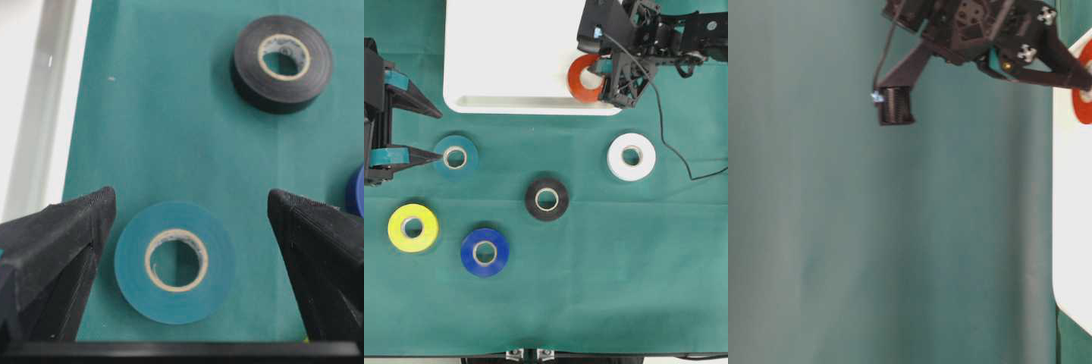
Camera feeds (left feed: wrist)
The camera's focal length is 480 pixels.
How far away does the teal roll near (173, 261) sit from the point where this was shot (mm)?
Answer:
300 mm
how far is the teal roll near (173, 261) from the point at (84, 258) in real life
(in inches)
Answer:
6.4 in
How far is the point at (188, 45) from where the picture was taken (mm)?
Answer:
351 mm
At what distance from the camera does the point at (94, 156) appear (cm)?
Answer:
31.5 cm
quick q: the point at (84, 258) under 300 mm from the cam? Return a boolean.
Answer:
true
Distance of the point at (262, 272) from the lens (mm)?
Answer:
304 mm
